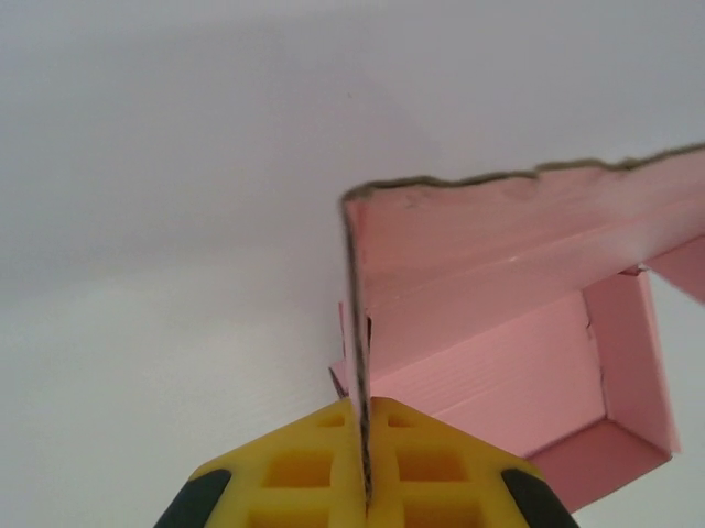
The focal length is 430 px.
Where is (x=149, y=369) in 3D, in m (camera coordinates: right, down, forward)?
(-0.105, 0.055, 0.225)

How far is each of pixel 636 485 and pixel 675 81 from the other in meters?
0.292

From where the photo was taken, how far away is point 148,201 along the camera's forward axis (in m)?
0.244

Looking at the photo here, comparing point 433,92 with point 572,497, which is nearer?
point 572,497

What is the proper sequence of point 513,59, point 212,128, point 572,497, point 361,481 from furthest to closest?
point 513,59 → point 212,128 → point 572,497 → point 361,481

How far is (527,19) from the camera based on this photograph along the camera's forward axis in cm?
31.8

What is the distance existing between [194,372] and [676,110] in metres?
0.383

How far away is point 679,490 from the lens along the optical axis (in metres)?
0.257

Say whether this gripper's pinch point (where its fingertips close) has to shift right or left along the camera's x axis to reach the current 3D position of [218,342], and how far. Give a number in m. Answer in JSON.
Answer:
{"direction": "left", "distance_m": 0.073}

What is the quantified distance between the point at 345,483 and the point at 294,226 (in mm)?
204

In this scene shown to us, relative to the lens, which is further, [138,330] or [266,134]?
[266,134]

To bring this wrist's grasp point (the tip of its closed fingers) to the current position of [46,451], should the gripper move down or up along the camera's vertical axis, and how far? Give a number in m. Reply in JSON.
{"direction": "down", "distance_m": 0.058}

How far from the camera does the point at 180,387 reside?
8.90 inches

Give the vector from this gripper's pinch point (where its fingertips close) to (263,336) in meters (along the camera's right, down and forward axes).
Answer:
(-0.049, 0.005, 0.145)

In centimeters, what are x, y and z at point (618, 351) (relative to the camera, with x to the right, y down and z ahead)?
(15.5, 5.0, 24.6)

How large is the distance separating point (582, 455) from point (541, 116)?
22.0 centimetres

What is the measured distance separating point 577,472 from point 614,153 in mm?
214

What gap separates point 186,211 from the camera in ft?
0.808

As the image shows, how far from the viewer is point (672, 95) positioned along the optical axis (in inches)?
12.74

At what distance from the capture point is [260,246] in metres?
0.249

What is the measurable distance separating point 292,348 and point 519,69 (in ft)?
0.818

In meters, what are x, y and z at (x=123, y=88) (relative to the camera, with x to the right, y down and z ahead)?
(-0.135, -0.105, 0.256)

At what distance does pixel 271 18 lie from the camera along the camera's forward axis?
11.13 inches

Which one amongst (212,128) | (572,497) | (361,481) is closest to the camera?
(361,481)

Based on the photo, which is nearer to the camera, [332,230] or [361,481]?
[361,481]

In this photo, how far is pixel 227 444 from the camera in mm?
224

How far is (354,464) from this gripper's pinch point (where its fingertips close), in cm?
2.9
